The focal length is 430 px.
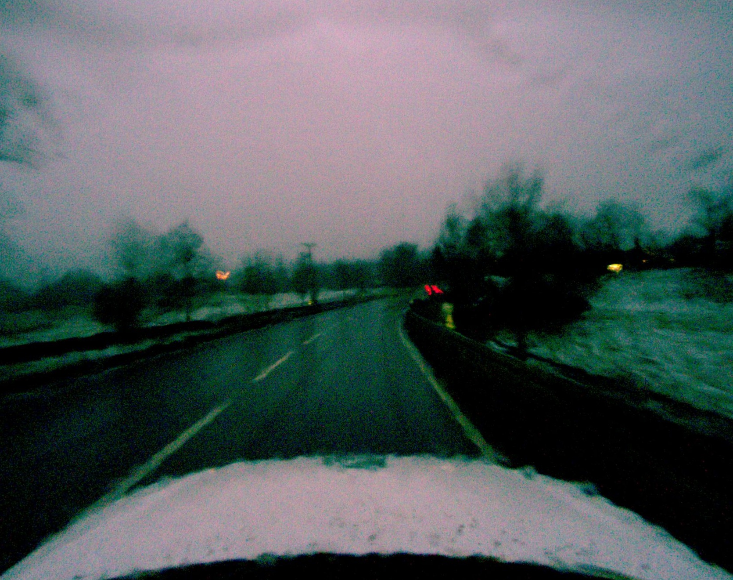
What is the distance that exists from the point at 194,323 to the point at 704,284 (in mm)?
51201

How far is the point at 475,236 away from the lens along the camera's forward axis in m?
18.0

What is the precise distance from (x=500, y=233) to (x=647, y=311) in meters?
33.0

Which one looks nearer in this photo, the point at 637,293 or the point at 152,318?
the point at 152,318

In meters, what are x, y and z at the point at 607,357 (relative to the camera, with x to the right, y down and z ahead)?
(13.41, 3.71, 24.43)

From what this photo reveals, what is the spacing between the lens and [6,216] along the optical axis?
1016 inches

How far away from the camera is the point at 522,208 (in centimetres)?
1868

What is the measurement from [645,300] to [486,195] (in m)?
40.0

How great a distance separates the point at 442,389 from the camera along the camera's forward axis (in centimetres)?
709

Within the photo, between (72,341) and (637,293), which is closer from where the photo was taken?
(72,341)

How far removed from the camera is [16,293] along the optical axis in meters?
7.24

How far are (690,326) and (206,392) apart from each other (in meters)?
37.1

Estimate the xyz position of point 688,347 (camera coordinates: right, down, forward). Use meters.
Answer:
(19.00, 3.37, 26.13)

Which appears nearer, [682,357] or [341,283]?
[682,357]

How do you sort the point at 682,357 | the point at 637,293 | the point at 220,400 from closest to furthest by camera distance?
the point at 220,400
the point at 682,357
the point at 637,293

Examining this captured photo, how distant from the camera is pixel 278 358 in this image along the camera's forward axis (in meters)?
9.54

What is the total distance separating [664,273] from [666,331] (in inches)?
899

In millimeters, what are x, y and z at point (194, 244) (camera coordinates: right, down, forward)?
(-22376, -5828, 54055)

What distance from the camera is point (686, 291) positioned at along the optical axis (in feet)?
152

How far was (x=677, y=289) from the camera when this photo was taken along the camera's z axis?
47.1m

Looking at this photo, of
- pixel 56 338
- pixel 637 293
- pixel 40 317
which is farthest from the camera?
pixel 637 293

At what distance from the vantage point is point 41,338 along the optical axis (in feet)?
24.8

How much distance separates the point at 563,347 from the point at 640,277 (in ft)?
106
